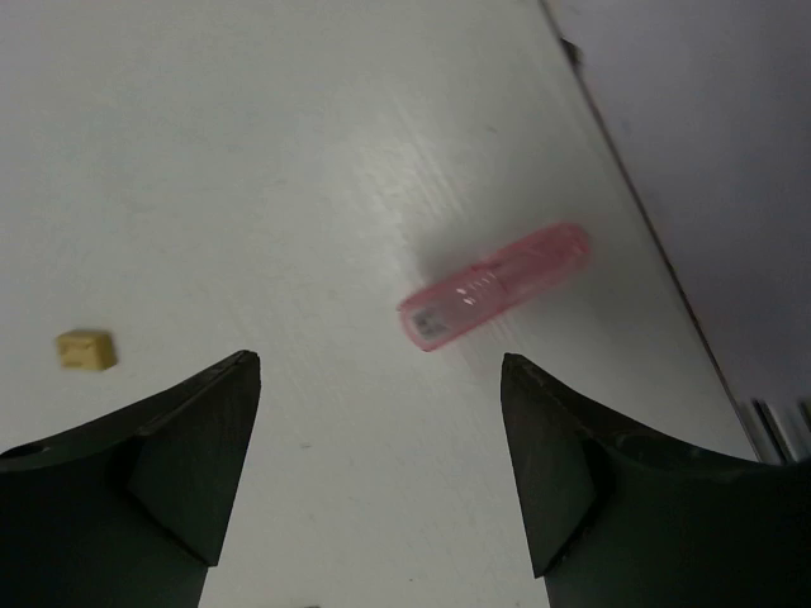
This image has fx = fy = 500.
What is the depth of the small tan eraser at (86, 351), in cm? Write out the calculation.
Actual size: about 2.4 cm
Edges: (86, 329), (86, 369)
Apparent size = 369 - 329 = 40 px
Depth = focal length * actual size / apparent size = 500 * 2.4 / 40 = 30.0 cm
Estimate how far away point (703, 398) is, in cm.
20.6
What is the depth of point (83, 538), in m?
0.07
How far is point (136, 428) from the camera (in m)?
0.09
